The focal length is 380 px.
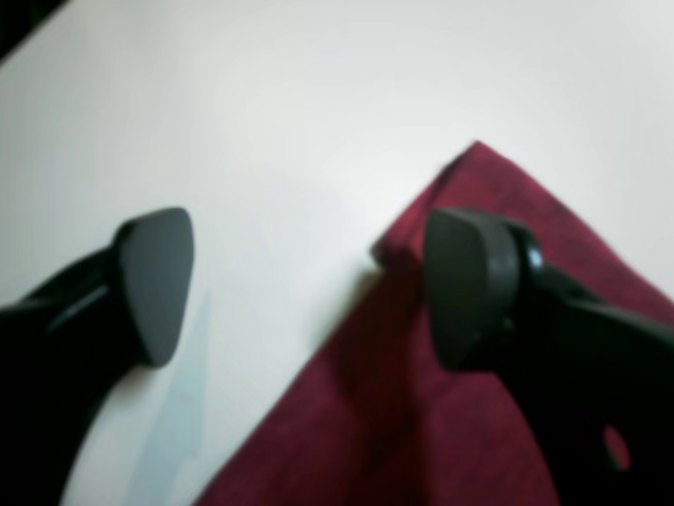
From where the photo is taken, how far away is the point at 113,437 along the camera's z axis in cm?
11.9

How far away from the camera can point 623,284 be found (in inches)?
6.05

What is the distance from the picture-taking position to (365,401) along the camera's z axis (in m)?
0.128

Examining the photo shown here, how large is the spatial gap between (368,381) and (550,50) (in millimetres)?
178

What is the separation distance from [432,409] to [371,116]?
4.68 inches

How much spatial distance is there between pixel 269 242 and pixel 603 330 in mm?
108

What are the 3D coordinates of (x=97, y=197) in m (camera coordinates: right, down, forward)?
(-0.093, -0.022, 0.142)

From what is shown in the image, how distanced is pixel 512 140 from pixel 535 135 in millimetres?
11

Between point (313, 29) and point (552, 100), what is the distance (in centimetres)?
11.5

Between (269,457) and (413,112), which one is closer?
(269,457)

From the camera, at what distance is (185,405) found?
0.408ft

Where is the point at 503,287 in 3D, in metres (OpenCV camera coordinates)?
(0.031, 0.006, 0.073)

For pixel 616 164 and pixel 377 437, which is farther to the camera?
pixel 616 164

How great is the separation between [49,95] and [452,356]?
0.602 ft

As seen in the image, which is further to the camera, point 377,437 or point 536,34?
point 536,34

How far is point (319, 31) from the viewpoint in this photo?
0.583 ft

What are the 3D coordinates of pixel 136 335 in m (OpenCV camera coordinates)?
(-0.041, 0.017, 0.076)

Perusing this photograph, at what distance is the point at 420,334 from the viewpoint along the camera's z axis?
0.136m

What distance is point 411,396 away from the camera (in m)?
0.129

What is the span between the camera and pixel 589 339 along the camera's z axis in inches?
2.50

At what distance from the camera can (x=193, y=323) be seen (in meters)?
0.132
